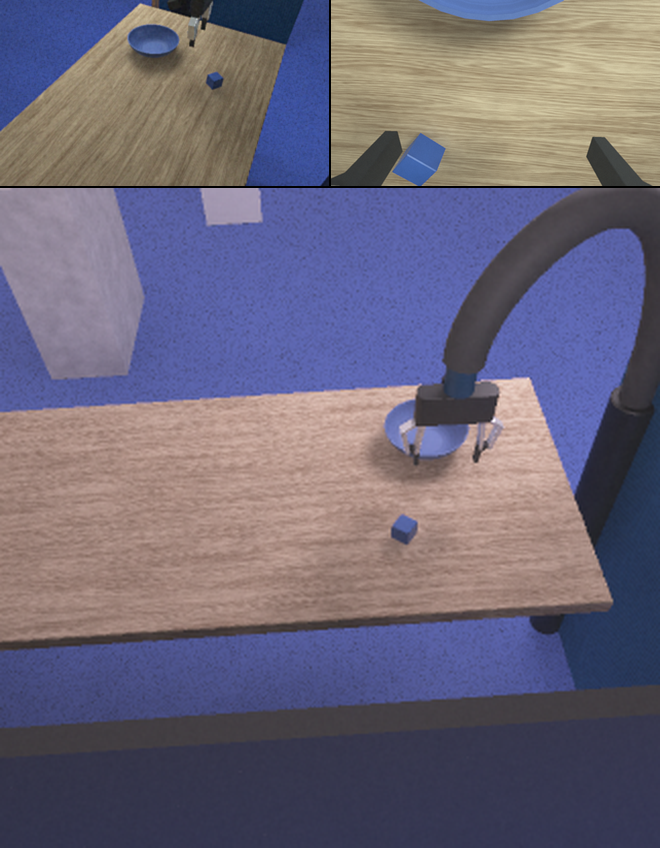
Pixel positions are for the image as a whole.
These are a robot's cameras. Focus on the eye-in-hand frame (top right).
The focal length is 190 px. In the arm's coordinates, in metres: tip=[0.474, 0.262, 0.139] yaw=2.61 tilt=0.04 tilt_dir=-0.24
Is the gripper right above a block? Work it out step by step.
Block: pixel (420, 160)
Where the gripper would land: (499, 79)
Offset right in the picture ≈ -0.071 m
Offset up in the picture ≈ -0.072 m
Picture right, in the arm's axes = (cos(yaw), sin(yaw)) = (cos(2.61), sin(2.61)) = (-0.862, 0.507)
Picture up, in the arm's axes = (-sin(yaw), cos(yaw)) = (-0.507, -0.862)
Move = offset right * picture right + offset up * picture up = -0.071 * (-0.862, 0.507) + (-0.072) * (-0.507, -0.862) = (0.098, 0.026) m
Goal = tip + move = (0.474, 0.262) + (0.098, 0.026) = (0.572, 0.288) m
Length of the move = sqrt(0.098^2 + 0.026^2) = 0.101 m
Lined up (within 0.02 m)? 0.101 >= 0.02, so no
